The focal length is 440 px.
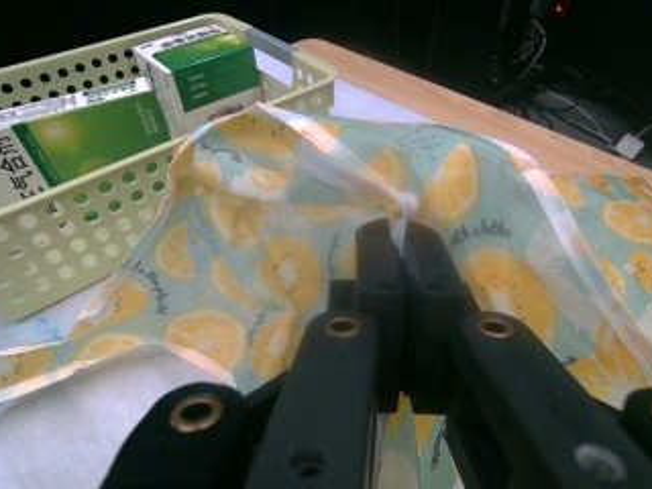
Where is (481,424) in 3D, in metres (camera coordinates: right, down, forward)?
(0.024, 0.027, 0.065)

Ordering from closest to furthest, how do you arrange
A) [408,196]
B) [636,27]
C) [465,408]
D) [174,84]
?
[465,408], [408,196], [174,84], [636,27]

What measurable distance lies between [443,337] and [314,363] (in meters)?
0.026

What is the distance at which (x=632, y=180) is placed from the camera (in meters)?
0.314

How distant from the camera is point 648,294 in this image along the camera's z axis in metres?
0.261

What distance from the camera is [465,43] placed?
1.395 metres

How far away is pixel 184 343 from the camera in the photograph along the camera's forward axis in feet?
0.827

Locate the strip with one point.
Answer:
(400, 219)

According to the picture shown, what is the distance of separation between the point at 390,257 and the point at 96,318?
0.225m

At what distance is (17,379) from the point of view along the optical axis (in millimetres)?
253

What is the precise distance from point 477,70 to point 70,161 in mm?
1495

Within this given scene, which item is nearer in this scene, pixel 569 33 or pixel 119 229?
pixel 119 229

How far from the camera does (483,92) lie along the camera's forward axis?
161.5 cm

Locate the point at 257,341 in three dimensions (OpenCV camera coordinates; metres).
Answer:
(-0.035, 0.051, 0.236)

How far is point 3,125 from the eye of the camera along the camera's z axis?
11.60 inches

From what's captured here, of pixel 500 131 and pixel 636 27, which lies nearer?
pixel 500 131

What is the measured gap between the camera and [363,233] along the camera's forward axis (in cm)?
10.8

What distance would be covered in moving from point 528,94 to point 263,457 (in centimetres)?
197.4
